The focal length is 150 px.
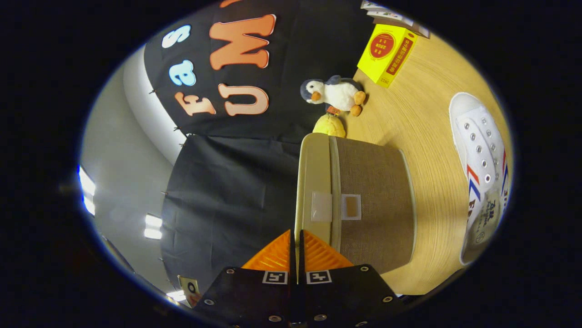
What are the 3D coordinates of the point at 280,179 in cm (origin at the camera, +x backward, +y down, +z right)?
(-106.0, 8.0, -11.5)

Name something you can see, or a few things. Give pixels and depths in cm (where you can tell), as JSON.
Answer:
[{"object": "penguin toy", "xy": [335, 95], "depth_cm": 41.4}, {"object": "cream lid", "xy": [314, 182], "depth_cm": 17.5}, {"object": "yellow plush", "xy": [329, 125], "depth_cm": 51.9}, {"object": "yellow carton", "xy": [386, 53]}, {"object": "storage box", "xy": [372, 200], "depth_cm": 18.3}, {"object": "white lace-up shoe", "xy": [479, 160]}]

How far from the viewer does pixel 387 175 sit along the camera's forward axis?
0.208 metres

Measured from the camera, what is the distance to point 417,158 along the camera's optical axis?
8.15 inches

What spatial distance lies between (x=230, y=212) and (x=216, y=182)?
0.915ft

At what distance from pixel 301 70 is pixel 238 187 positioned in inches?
36.33

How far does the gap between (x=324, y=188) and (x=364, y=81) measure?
19.98 inches

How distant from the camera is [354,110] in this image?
0.437 m

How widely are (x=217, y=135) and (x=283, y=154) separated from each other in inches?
25.05

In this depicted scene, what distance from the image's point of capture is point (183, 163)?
1.028 m

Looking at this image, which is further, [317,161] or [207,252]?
[207,252]

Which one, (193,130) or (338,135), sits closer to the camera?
(338,135)

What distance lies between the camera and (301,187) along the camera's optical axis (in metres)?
0.170

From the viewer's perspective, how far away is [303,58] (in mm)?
482

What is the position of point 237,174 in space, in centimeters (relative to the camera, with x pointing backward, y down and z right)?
(-103.7, 3.6, -43.5)

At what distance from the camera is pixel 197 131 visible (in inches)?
44.55

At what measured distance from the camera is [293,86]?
668 millimetres

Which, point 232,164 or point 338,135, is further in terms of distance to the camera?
point 232,164
